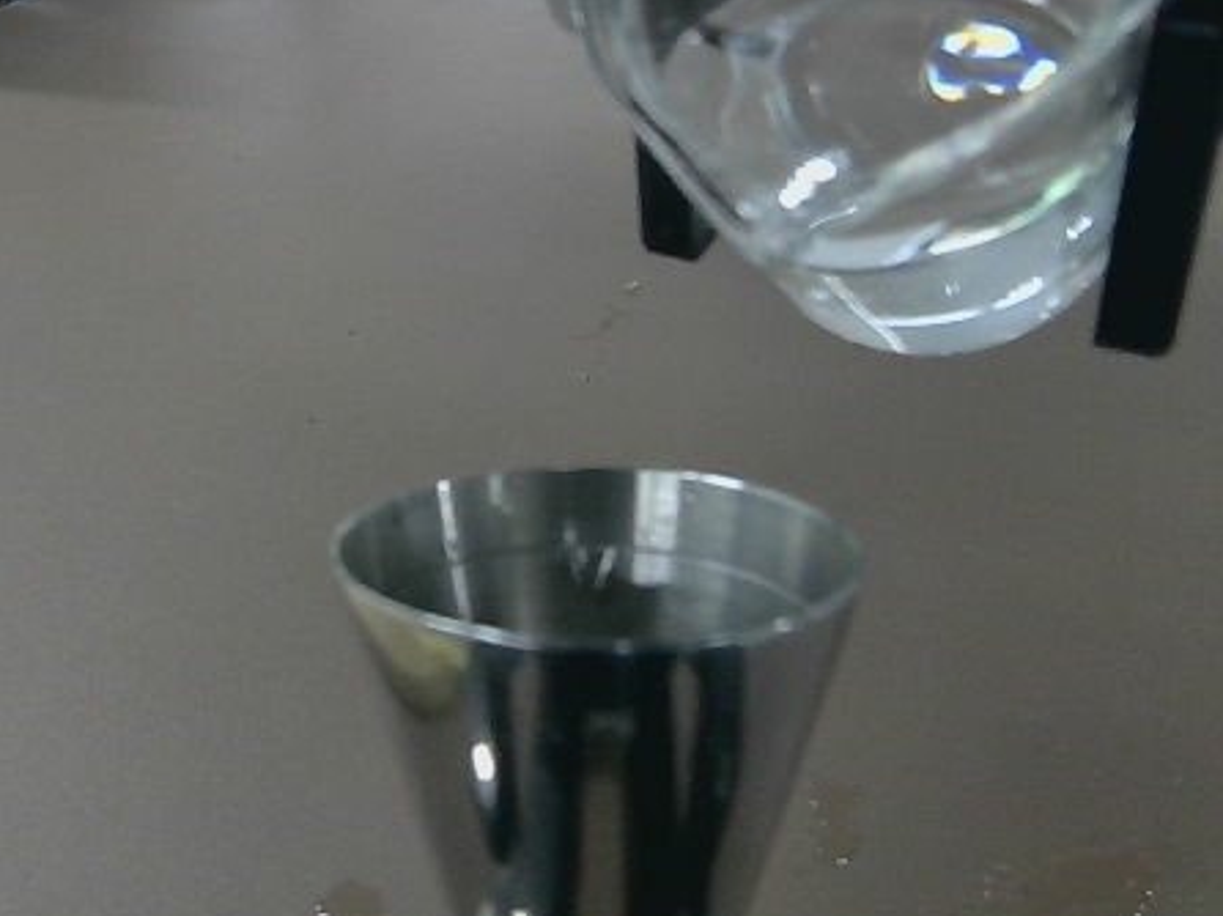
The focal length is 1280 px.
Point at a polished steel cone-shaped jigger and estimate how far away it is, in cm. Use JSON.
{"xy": [648, 791], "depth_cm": 10.0}
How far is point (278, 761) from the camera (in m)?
0.330
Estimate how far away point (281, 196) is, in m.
0.597
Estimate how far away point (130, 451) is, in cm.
43.9
